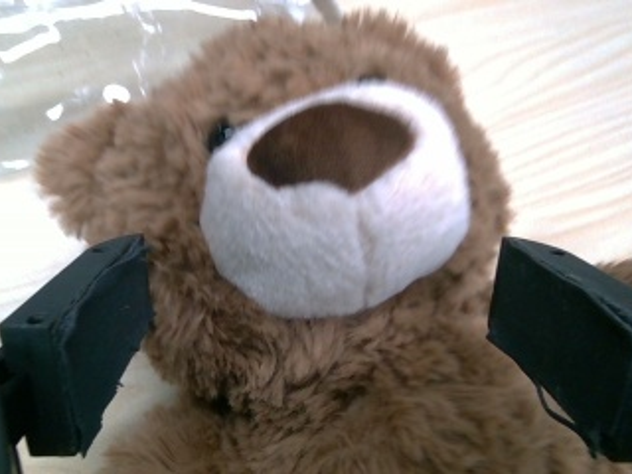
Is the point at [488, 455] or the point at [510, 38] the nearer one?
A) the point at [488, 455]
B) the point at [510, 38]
A)
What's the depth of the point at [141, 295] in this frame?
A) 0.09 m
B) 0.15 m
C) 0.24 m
A)
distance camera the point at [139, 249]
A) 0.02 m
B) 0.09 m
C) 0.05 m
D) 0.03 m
B)
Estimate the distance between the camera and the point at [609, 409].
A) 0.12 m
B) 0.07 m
B)
